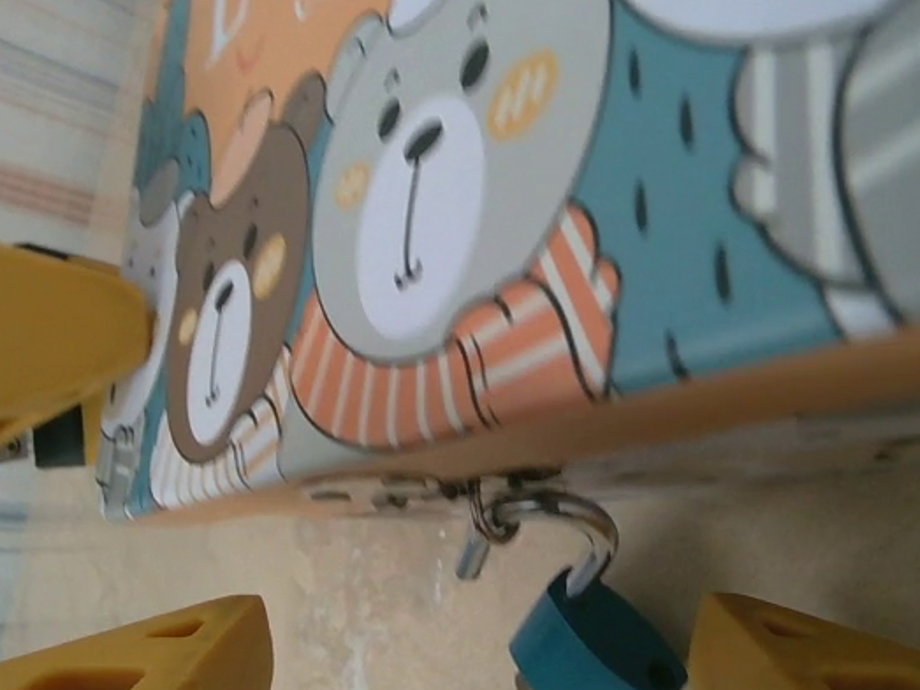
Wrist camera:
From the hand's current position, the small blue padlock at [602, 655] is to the right.
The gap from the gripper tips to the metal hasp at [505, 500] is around 2 centimeters.
